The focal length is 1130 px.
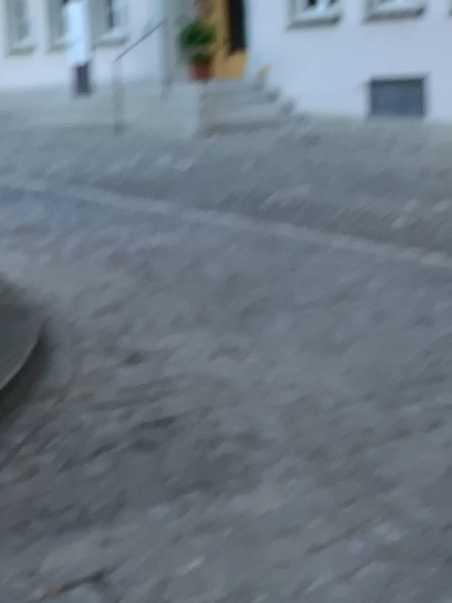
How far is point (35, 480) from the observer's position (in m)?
3.27

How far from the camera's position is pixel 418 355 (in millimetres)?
4561

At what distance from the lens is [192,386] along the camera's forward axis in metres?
4.12

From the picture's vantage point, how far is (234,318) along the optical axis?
16.5ft

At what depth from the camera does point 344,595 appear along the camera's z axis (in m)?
2.68

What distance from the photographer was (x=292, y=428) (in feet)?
12.2

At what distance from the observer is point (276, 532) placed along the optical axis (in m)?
2.98
